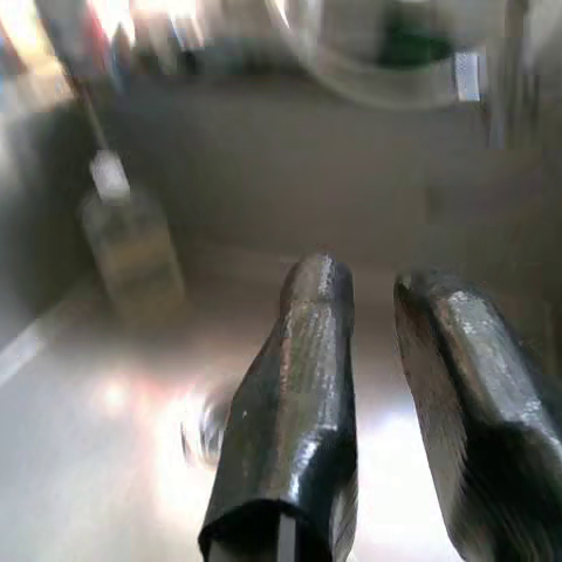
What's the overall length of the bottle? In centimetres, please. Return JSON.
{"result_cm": 19.5}
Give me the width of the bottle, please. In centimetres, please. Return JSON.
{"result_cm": 7.9}
